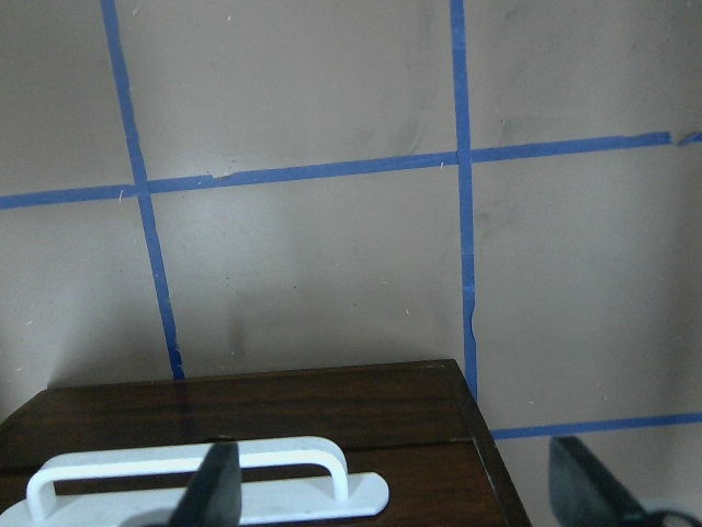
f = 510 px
Along the approach axis only, how far from the fingertips to the handle @ x=287, y=452?
(a) 56 millimetres
(b) 92 millimetres
=> (b)
how far sideways is the handle @ x=287, y=452 from the tool tip
(a) left 46 millimetres
(b) right 46 millimetres
=> (a)
Up-down offset from the TCP line to the handle @ x=287, y=452, per the wrist camera?
(a) up 47 millimetres
(b) down 47 millimetres
=> (b)
